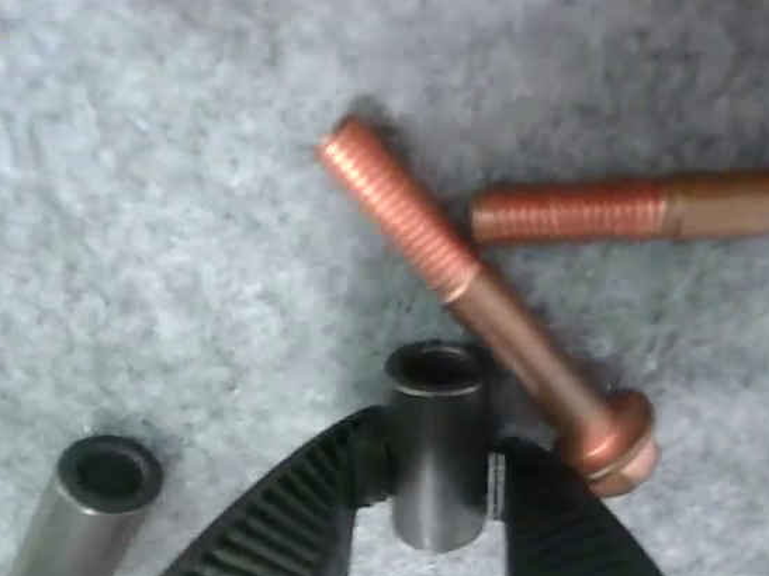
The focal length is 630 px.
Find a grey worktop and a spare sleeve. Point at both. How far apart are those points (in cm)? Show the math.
Grey worktop: pixel (167, 198), depth ≈ 9.9 cm
Spare sleeve: pixel (86, 521), depth ≈ 10.7 cm
Difference in the image plane ≈ 5.6 cm
Depth difference = 10.7 − 9.9 = 0.8 cm
Straight-line distance = √(difference in the image plane² + depth difference²) = √(5.6² + 0.8²) = 5.7 cm
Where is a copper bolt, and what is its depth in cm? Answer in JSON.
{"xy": [485, 304], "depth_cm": 9.8}
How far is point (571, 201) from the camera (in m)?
0.092
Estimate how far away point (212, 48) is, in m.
0.090
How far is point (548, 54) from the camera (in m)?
0.090
